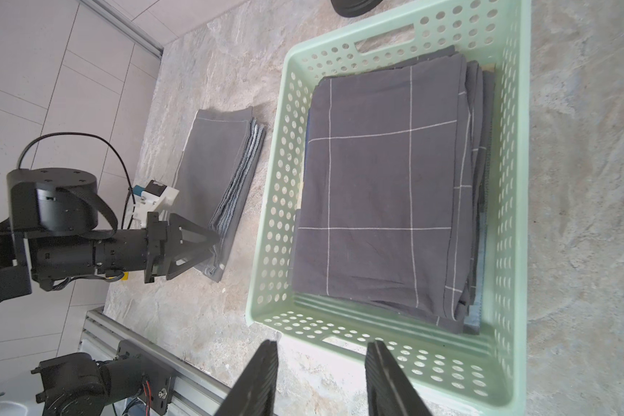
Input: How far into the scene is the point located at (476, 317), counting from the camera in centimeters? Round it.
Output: ~24 centimetres
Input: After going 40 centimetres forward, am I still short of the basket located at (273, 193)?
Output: no
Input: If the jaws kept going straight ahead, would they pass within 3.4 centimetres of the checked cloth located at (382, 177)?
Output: no
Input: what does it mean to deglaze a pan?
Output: Adding liquid to loosen the browned bits
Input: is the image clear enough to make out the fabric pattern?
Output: Yes, it's evenly lit and sharp enough to see the thin white lines on the fabric.
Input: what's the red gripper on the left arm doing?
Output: The gripper on the left is black, not red, and it's over the folded stack outside the container.
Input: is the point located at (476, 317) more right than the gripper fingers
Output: yes
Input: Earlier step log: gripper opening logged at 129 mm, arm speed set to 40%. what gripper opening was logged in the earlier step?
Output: 129 mm
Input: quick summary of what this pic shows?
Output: A wrist-camera view of a light green perforated basket holding folded dark grey cloth with white lines, with another folded stack on the surface beside it and a second robot arm at the left.
